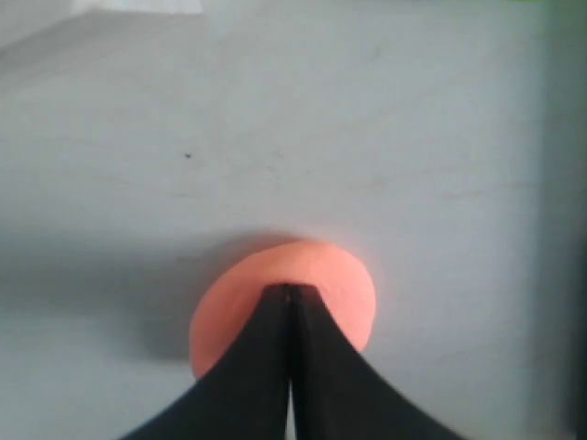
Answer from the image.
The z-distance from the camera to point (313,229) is 124 millimetres.
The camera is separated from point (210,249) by 128 millimetres.
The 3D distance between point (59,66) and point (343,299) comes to 90 millimetres.
